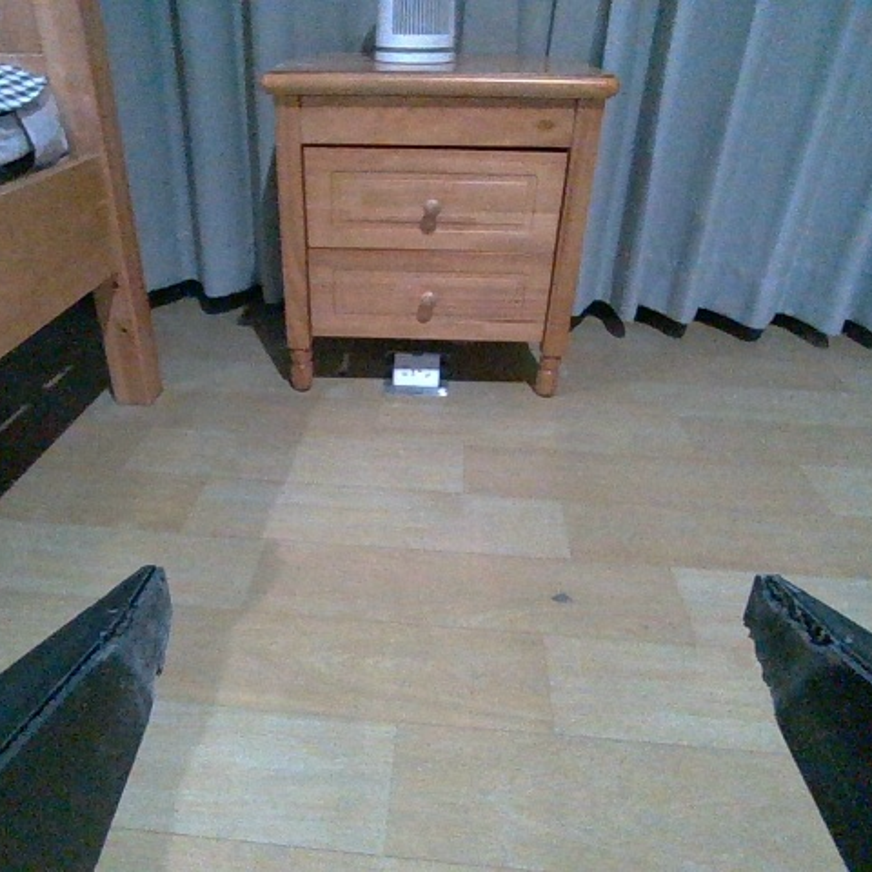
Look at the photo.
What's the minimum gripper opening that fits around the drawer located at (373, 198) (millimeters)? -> ~140 mm.
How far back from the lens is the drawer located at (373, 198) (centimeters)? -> ~107.3 cm.
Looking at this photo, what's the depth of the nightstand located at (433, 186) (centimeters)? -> ~105.8 cm.
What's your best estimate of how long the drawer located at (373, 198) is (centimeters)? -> ~37.4 cm.
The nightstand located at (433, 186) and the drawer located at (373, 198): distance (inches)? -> ~3.6 in.
